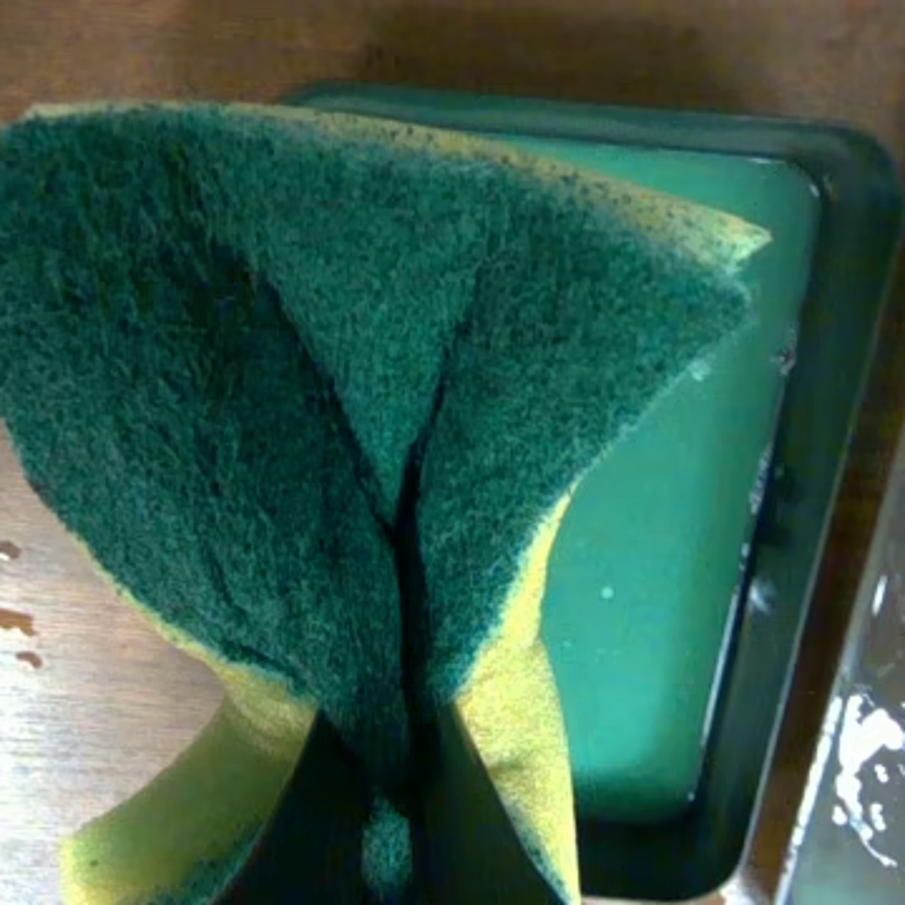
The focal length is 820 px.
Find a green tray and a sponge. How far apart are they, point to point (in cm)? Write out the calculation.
Green tray: pixel (700, 516), depth ≈ 29.6 cm
Sponge: pixel (340, 318), depth ≈ 8.5 cm
Gap in the image plane ≈ 12.2 cm
Depth gap = 29.6 − 8.5 = 21.1 cm
Total distance = √(gap in the image plane² + depth gap²) = √(12.2² + 21.1²) = 24.4 cm
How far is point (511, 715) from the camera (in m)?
0.110
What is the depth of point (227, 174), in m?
0.083
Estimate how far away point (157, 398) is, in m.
0.083
